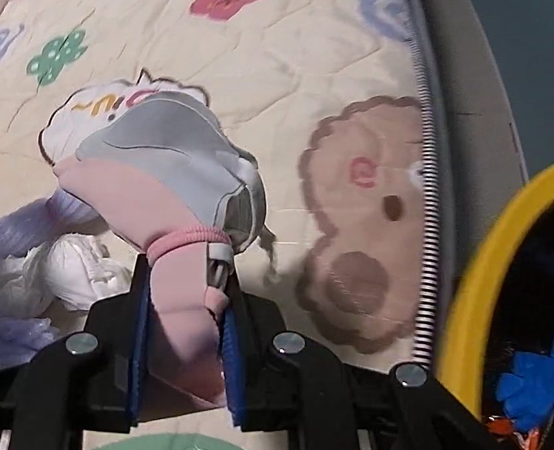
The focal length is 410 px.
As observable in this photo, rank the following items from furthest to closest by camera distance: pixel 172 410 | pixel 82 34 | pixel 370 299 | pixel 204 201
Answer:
pixel 82 34 → pixel 370 299 → pixel 204 201 → pixel 172 410

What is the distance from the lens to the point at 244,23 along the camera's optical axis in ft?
1.222

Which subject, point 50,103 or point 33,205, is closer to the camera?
point 33,205

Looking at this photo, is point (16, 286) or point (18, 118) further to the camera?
point (18, 118)

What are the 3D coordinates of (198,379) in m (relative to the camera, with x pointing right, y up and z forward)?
(-0.017, -0.039, 0.094)

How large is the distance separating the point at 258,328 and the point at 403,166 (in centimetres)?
21.2

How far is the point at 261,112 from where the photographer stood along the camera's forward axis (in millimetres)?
310

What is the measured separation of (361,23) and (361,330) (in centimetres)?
28.1

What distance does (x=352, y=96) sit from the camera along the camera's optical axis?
305 mm

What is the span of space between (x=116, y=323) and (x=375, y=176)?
0.709ft

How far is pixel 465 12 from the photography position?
1.134m

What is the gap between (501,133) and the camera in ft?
2.916

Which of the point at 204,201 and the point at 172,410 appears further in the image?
the point at 204,201

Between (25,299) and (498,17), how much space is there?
1.224 meters

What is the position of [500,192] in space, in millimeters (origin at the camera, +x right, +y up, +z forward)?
(514, 52, 820)

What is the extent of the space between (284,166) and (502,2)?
101.1 centimetres

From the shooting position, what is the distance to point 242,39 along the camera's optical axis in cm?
36.2

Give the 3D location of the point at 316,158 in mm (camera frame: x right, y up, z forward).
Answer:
(28, 45, 279)

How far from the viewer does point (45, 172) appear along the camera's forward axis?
33.0 centimetres

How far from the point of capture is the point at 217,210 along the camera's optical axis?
111mm

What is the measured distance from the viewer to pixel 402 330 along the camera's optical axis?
21.8 centimetres

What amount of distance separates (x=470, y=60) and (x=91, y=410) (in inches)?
48.77

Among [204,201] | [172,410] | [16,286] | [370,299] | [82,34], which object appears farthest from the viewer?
[82,34]
